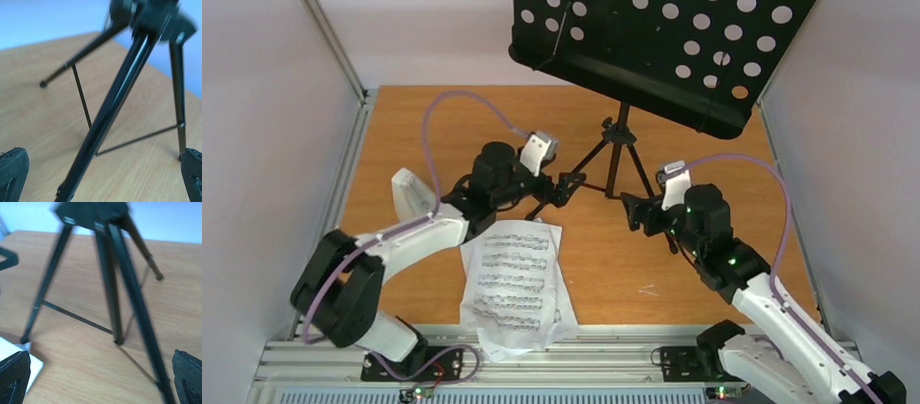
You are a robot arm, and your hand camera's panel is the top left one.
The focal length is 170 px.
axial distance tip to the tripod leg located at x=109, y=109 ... 50 mm.
